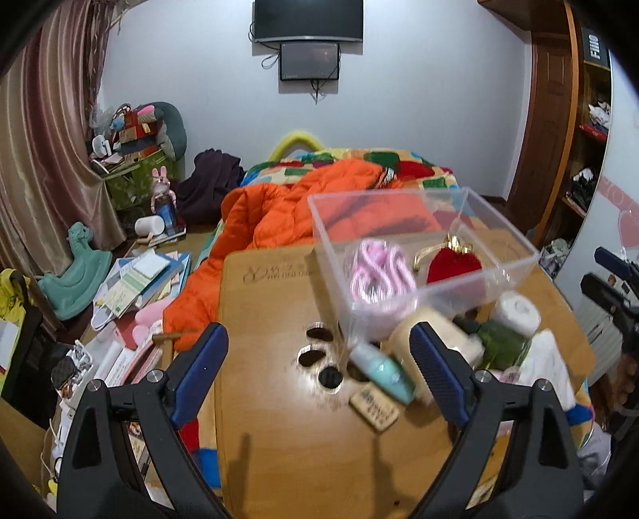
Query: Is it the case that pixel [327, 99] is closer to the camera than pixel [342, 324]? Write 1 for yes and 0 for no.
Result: 0
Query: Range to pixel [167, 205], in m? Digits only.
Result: 0.89
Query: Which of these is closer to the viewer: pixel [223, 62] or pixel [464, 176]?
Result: pixel [223, 62]
